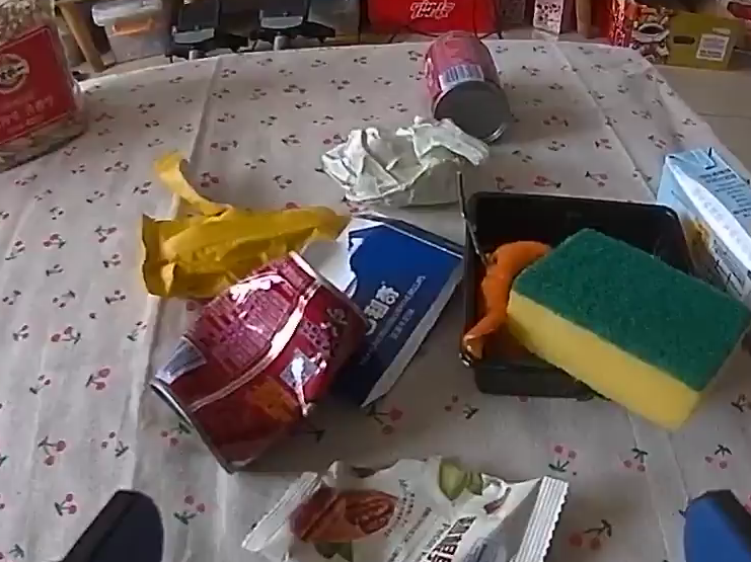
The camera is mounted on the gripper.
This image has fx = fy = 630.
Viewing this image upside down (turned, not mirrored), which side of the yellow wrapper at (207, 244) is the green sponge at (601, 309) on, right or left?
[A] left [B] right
[A]
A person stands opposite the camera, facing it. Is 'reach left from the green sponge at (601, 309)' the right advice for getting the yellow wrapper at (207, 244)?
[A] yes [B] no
[B]
